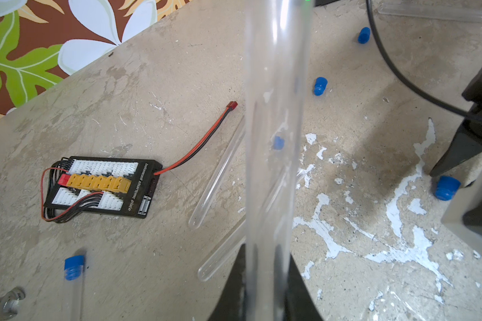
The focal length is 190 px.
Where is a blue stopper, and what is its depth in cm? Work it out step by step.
Pixel: (448, 184)
Opposite edges: (441, 200), (452, 177)
Size in the image = √((452 − 441)² + (200 − 177)²) = 25 px
True size ≈ 2.4 cm
Distance = focal length × true size ÷ size in the image = 190 × 2.4 ÷ 25 = 18.2 cm
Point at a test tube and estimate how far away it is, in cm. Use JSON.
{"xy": [426, 11], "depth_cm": 31.0}
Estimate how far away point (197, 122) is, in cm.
28.7
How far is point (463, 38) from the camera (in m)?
0.278
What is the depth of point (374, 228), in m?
0.196
